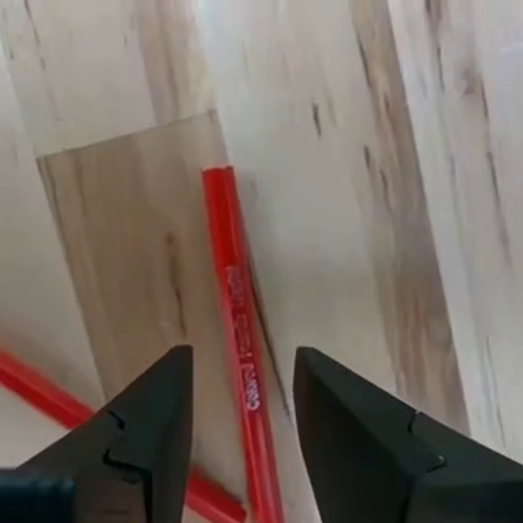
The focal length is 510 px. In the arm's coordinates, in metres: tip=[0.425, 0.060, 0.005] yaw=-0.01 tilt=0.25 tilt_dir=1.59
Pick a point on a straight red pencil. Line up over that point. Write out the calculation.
Straight red pencil: at (228, 240)
Going straight down, the gripper lands at: (248, 358)
Gap right in the image ~ -0.005 m
Gap up in the image ~ 0.028 m
Image right, in the arm's axes = (cos(yaw), sin(yaw)) = (cos(-0.01), sin(-0.01)) = (1.000, -0.010)
Image up, in the arm's axes = (-sin(yaw), cos(yaw)) = (0.010, 1.000)
Move = gap right * image right + gap up * image up = -0.005 * (1.000, -0.010) + 0.028 * (0.010, 1.000) = (-0.005, 0.028) m
New position = tip + move = (0.425, 0.060) + (-0.005, 0.028) = (0.420, 0.088) m
Length of the move = sqrt((-0.005)**2 + 0.028**2) = 0.028 m
Lined up before moving (within 0.02 m)? 0.028 >= 0.02, so no
